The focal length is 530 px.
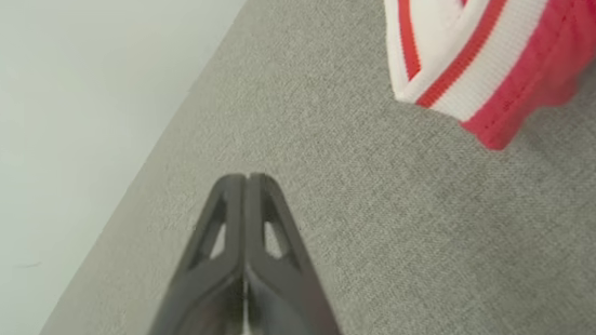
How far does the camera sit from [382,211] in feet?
0.682

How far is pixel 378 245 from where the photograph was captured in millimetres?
205

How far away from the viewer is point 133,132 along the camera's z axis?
0.661 m

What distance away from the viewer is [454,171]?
0.186 m

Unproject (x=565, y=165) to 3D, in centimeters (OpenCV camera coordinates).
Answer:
(7.6, -0.1, 15.7)

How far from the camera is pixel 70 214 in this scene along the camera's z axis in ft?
2.341

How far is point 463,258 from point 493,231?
0.044 ft

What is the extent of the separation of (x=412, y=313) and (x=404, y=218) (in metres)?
0.033

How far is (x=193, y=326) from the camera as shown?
6.9cm

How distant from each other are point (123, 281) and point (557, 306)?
0.361 m

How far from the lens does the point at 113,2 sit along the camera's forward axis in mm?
550

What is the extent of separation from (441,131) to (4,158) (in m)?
0.588

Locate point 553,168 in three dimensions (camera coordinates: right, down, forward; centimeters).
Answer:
(7.4, 0.0, 15.9)

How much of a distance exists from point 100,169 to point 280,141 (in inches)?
18.32

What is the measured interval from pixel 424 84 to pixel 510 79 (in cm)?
1.8

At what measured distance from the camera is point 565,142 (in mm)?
158

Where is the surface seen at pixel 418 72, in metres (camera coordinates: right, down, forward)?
(0.027, -0.022, 0.122)

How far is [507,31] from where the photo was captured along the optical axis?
11.2cm
